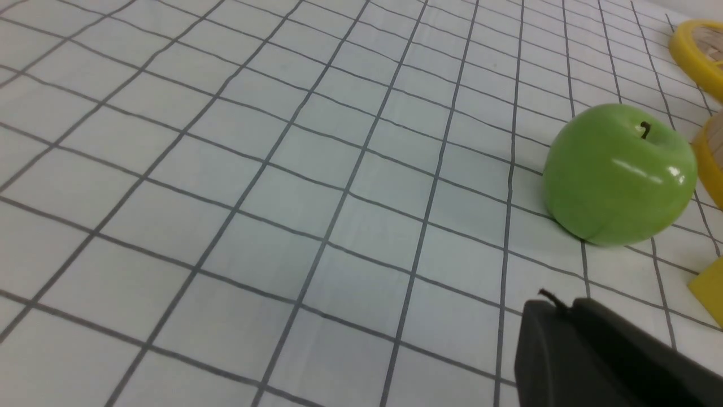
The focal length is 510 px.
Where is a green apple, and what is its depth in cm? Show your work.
Location: (621, 167)
Edges: (578, 236), (656, 119)
Size in pixels = √((656 - 578)² + (236 - 119)²) = 141 px
Physical size ≈ 7.8 cm
Distance from the camera = focal length × physical size / size in pixels = 510 × 7.8 / 141 = 28.2 cm
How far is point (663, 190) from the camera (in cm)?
27.0
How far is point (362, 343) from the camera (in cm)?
22.8
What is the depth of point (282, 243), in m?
0.254
